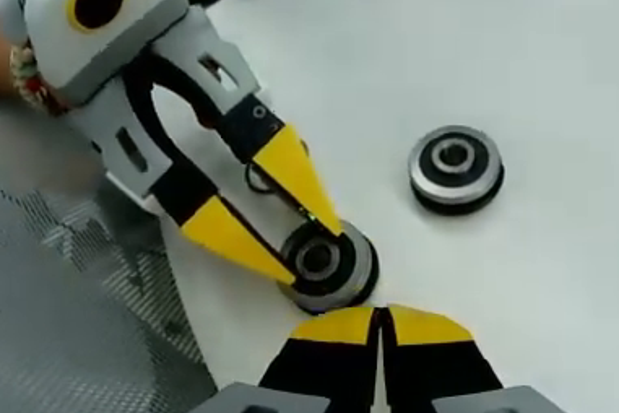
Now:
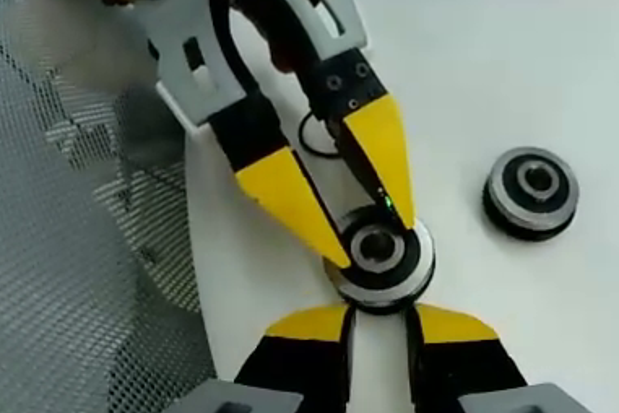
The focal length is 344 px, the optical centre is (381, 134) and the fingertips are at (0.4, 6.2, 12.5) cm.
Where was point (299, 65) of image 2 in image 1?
[214, 123]
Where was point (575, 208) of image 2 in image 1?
[502, 172]
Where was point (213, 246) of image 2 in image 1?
[199, 298]
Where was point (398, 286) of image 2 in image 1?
[343, 287]
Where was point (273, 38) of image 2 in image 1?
[193, 104]
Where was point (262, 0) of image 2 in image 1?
[166, 75]
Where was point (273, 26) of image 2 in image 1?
[188, 95]
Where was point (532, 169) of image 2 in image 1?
[445, 149]
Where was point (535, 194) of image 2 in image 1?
[453, 170]
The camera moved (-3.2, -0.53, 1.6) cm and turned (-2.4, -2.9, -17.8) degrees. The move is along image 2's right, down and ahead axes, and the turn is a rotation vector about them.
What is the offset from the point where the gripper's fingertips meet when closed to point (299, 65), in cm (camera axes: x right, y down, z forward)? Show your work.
Same point in image 1: (214, 123)
Lens distortion: too large to triangulate
Depth by eye ≈ 13.5 cm
Right of the camera = (x - centre x) * depth / focal length = (299 - 381) * 13.5 / 344 = -3.2 cm
Down from the camera = (y - centre y) * depth / focal length = (65 - 134) * 13.5 / 344 = -2.7 cm
Offset = (right, down, depth) - fingertips = (-3.2, -2.7, 13.5) - (0.4, 6.2, 12.5) = (-3.6, -8.9, 1.0) cm
Between the fingers? no
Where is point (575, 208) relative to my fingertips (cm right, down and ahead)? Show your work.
Same point in image 1: (502, 172)
Lens distortion: too large to triangulate
Depth by eye ≈ 13.1 cm
Right of the camera ≈ 8.5 cm
Down from the camera ≈ 3.2 cm
Offset = (right, down, depth) - fingertips = (8.5, 3.2, 13.1) - (0.4, 6.2, 12.5) = (8.1, -3.0, 0.6) cm
Between the fingers? no
